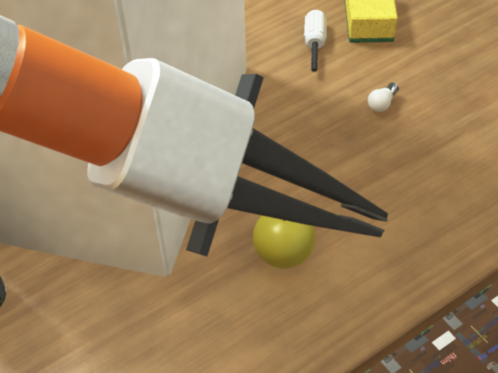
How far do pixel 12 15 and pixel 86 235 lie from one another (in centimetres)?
26.9

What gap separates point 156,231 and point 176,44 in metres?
0.175

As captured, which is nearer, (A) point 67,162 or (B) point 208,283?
(A) point 67,162

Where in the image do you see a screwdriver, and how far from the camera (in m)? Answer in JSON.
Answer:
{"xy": [315, 34], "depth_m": 1.009}

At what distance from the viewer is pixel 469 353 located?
1652 millimetres

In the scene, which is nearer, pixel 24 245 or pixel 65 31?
pixel 65 31

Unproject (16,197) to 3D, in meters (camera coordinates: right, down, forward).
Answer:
(-0.219, 0.011, 0.777)

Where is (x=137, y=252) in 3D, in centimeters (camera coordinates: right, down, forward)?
(-10.8, 6.5, 79.9)

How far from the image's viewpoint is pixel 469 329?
1685mm

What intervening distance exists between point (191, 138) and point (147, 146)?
2.3cm

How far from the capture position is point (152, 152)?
1.243 ft

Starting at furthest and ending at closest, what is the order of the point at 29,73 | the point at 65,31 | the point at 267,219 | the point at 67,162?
1. the point at 267,219
2. the point at 67,162
3. the point at 65,31
4. the point at 29,73

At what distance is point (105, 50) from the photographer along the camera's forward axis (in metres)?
0.594

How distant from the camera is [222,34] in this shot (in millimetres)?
859

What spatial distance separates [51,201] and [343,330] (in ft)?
0.984

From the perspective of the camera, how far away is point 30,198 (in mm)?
772

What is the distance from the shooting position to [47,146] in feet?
1.211

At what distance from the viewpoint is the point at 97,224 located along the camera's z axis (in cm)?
77.7
